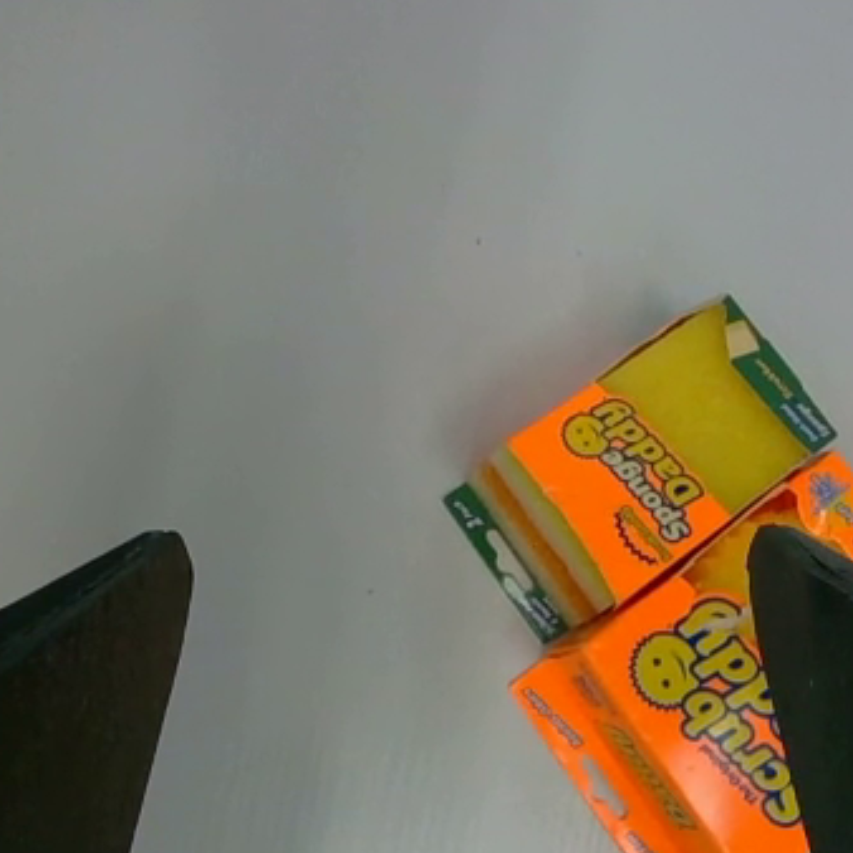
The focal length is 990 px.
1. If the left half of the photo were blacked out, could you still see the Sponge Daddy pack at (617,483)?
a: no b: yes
b: yes
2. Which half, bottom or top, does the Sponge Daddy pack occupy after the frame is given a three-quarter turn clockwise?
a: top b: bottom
a: top
